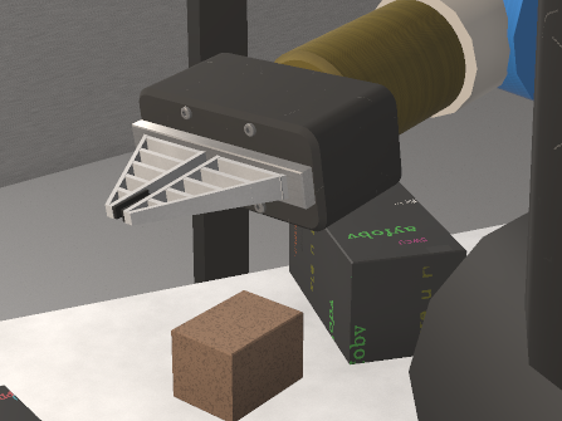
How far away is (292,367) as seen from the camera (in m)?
0.707

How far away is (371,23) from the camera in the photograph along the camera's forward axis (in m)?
0.511

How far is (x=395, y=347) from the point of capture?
2.418 ft

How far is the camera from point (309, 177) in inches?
17.21

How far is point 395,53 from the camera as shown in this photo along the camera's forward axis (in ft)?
1.641

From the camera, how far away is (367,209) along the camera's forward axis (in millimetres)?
777

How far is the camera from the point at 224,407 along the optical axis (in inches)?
26.52

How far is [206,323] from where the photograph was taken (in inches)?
27.07

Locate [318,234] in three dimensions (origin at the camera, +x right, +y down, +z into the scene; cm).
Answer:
(2.3, 1.5, 76.6)

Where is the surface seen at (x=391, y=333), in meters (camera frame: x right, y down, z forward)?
(0.065, 0.072, 0.732)

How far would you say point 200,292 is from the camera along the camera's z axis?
818 millimetres
